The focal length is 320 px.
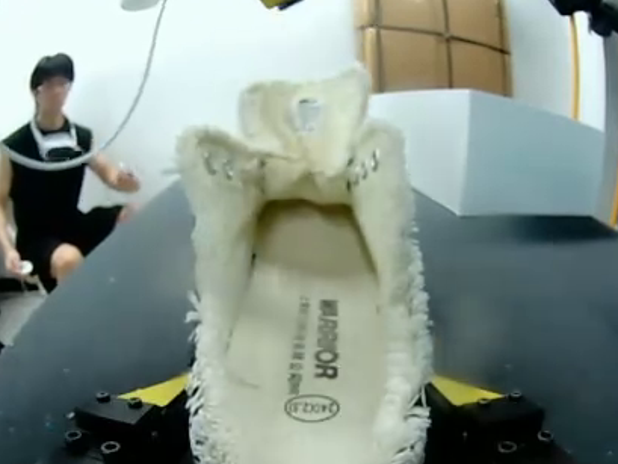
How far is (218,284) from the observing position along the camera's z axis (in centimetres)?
10.9

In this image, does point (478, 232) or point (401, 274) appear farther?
point (478, 232)

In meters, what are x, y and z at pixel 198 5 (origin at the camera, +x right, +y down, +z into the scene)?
(-0.517, -1.096, 1.181)

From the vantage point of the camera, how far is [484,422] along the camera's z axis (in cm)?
6.0

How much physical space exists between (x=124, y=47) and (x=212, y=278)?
1.693 metres

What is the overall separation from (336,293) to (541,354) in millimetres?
119

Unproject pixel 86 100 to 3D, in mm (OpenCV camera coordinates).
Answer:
(-1142, -721, 1274)

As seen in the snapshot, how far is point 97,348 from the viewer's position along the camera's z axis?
14.4 cm

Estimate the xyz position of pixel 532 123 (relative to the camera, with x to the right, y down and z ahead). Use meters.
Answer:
(0.266, -0.140, 0.303)

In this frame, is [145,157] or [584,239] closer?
[584,239]

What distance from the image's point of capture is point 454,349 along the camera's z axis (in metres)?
0.142

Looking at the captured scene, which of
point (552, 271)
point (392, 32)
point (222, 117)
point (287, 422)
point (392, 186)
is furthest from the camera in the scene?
point (222, 117)

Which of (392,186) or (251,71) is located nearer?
(392,186)

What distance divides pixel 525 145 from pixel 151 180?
5.213 feet

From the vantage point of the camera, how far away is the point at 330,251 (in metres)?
0.153

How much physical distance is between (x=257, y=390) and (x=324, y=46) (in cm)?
153.0

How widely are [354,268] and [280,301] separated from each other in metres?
0.038

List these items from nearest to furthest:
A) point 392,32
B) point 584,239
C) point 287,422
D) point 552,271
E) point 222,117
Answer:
1. point 287,422
2. point 552,271
3. point 584,239
4. point 392,32
5. point 222,117

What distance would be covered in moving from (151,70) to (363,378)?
5.396 feet

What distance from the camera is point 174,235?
30.3 centimetres

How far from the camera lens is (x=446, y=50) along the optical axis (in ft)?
4.069

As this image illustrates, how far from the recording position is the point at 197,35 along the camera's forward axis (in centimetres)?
124.3

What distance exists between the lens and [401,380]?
3.38 inches
